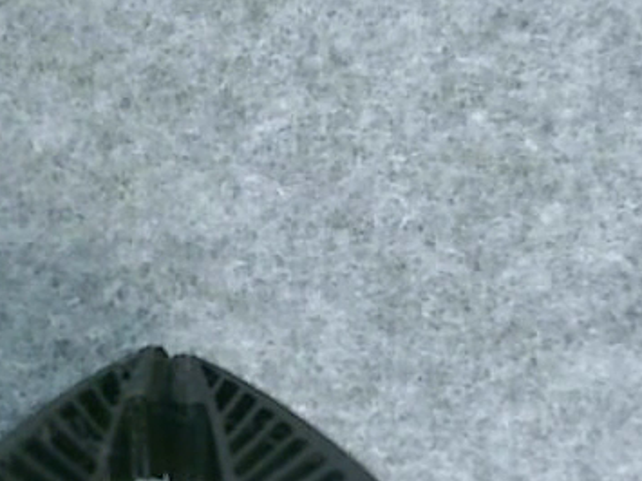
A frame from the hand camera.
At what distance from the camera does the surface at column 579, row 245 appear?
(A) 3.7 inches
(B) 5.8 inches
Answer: B
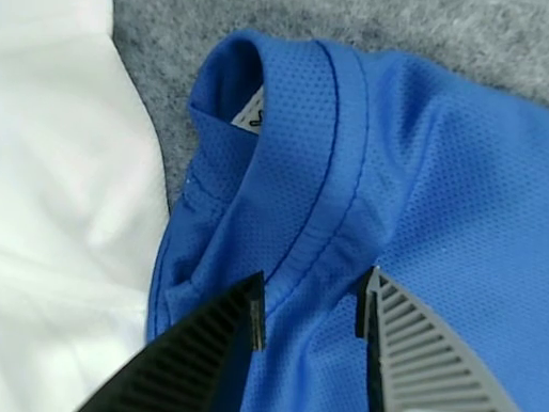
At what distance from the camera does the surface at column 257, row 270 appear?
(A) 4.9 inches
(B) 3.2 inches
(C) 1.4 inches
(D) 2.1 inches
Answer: A
